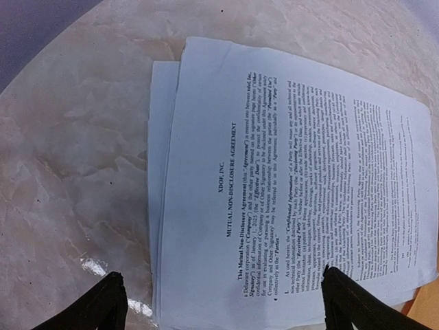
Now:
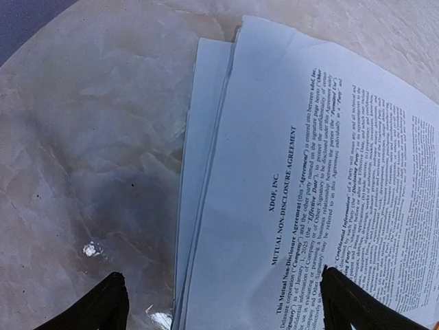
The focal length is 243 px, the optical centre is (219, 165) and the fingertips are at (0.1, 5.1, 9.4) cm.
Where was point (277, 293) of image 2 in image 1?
[235, 261]
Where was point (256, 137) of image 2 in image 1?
[202, 135]
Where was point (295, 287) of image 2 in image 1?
[252, 256]
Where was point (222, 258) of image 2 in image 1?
[184, 234]
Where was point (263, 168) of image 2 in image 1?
[210, 158]
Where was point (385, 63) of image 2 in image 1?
[325, 56]
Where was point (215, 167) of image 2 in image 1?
[171, 162]
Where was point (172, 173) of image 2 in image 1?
[140, 170]
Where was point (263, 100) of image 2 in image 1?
[206, 105]
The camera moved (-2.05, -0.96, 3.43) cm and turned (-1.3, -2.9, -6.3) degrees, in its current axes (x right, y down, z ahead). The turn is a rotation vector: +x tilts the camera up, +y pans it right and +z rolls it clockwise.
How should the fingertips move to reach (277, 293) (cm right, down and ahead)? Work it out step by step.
In image 1: (235, 261)
Lens distortion: too large to triangulate
Depth ≈ 12.3 cm
Right of the camera ≈ 3.3 cm
Down from the camera ≈ 7.3 cm
Offset = (right, down, depth) − fingertips = (3.3, 7.3, 12.3) − (0.1, 5.1, 9.4) = (3.2, 2.2, 2.9) cm
Between the fingers? no
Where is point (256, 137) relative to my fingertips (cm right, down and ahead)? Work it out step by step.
In image 1: (202, 135)
Lens distortion: small
Without the rotation = (202, 135) rotated by (1.3, 2.9, 6.3) degrees = (218, 128)
Disparity in x = 218 − 256 = -38 px
Pixels from centre = 218 − 219 = -1 px
Depth = (focal length × move right − pixels from centre × move ahead) / disparity = (243 × (-2.05) − (-1) × 3.43) / (-38) = (-498.15 − (-3.43)) / (-38) = -494.72 / (-38) = 13.0 cm
Right of the camera = (x − centre x) × depth / focal length = (256 − 219) × 13.0 / 243 = 2.0 cm
Down from the camera = (y − centre y) × depth / focal length = (137 − 165) × 13.0 / 243 = -1.5 cm
Offset = (right, down, depth) − fingertips = (2.0, -1.5, 13.0) − (0.1, 5.1, 9.4) = (1.9, -6.6, 3.6) cm
Between the fingers? no
